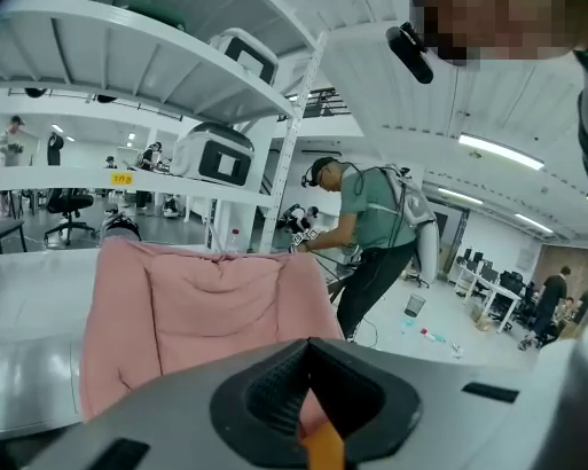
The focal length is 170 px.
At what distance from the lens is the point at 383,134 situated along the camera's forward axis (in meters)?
2.82

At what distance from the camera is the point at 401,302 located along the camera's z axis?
2.44 meters

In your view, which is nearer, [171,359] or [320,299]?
[171,359]

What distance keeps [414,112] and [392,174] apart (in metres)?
2.24

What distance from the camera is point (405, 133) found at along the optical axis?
8.232 feet

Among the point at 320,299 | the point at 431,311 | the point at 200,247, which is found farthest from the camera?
the point at 431,311

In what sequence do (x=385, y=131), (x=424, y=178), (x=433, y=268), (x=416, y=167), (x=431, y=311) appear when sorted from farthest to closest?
(x=424, y=178), (x=416, y=167), (x=385, y=131), (x=431, y=311), (x=433, y=268)

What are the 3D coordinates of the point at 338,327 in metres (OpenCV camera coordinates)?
(0.135, 0.281, 0.472)

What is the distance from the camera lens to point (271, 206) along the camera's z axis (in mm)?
778

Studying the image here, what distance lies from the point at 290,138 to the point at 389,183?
1.877 ft

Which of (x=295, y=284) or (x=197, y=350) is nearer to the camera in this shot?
(x=197, y=350)

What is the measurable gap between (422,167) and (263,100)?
4.26 m

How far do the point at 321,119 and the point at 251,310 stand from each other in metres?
4.05

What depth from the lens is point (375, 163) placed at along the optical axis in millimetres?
3780

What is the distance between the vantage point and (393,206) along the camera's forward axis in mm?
848

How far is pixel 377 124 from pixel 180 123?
4.95m

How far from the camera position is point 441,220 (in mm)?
4414

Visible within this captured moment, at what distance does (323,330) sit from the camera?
0.45m

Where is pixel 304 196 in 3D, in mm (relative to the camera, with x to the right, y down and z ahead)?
(278, -1058, 4695)

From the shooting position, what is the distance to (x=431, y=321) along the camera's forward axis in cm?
193.9

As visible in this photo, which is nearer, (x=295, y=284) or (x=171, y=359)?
(x=171, y=359)

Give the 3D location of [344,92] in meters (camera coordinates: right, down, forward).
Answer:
(0.629, -1.882, 1.872)

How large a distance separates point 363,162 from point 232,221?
386.5 centimetres
